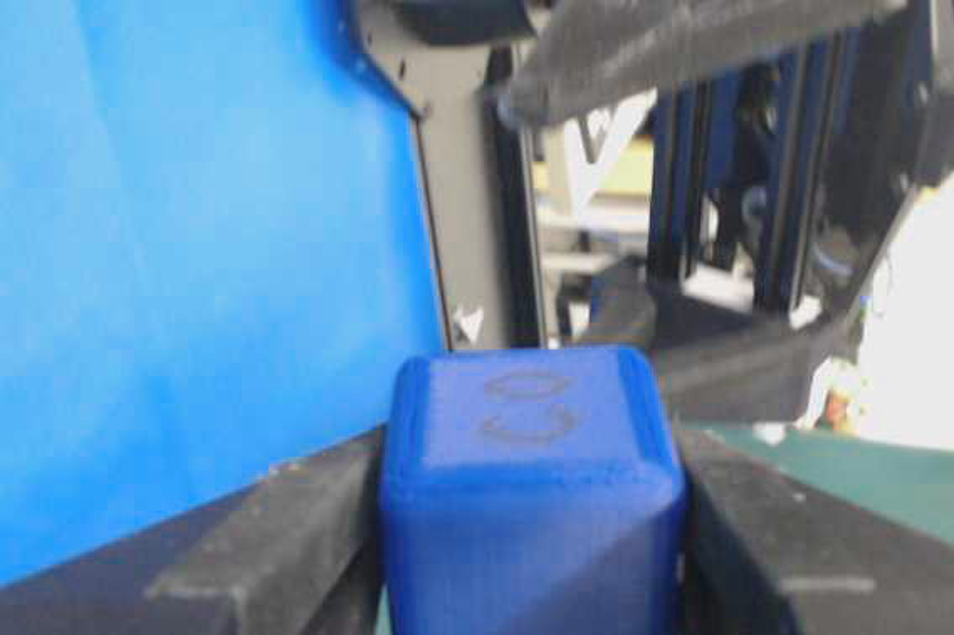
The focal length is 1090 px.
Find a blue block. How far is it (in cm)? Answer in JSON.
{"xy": [534, 488], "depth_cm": 12.5}
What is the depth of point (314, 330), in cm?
59.3
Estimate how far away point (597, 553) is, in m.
0.129
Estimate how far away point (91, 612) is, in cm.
8.6
